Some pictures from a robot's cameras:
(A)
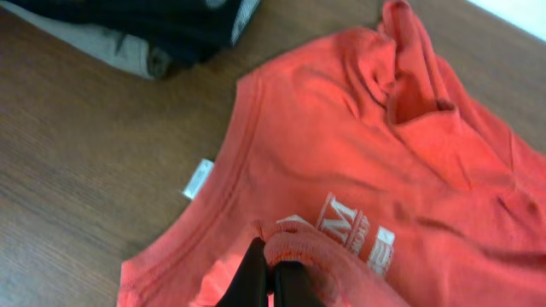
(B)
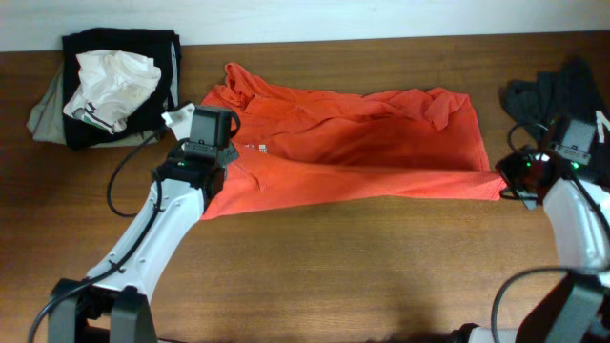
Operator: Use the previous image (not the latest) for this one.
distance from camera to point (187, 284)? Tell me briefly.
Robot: 0.20 m or so.
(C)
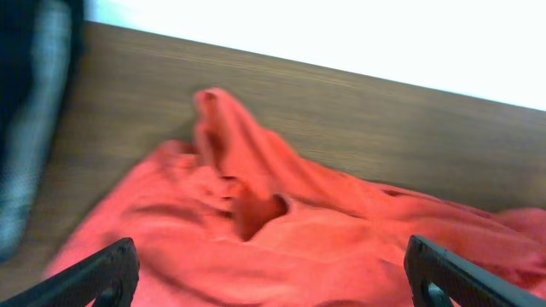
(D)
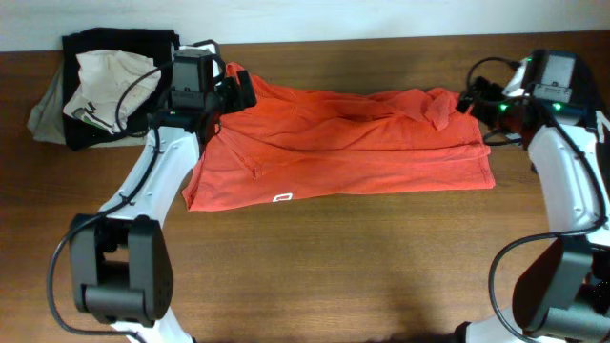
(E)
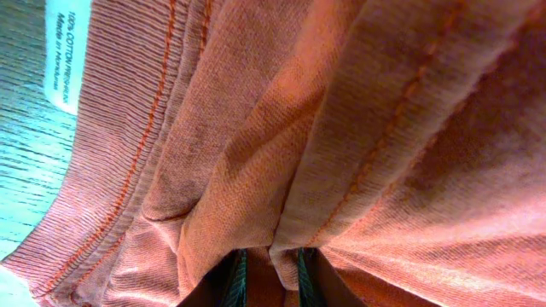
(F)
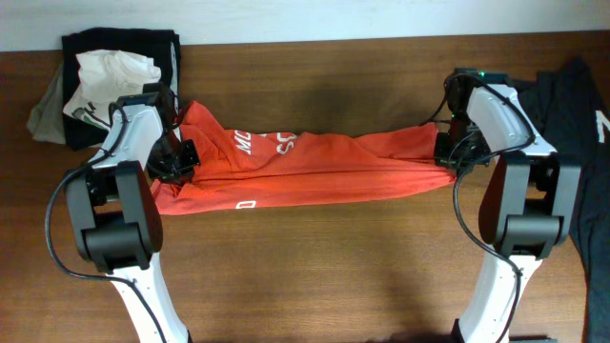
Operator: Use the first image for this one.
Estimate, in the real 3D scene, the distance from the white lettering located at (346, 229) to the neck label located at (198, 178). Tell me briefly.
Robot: Looks like 0.13 m.
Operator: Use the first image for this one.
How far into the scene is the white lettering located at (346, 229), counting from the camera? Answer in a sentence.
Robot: The white lettering located at (346, 229) sits about 0.23 m away.
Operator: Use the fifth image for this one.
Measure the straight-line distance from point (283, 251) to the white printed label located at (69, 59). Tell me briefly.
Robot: Looks like 0.08 m.
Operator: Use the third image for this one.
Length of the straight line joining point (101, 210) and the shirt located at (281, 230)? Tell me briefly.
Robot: Approximately 0.15 m.
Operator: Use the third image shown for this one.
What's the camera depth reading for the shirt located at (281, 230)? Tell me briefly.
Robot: About 0.23 m from the camera.
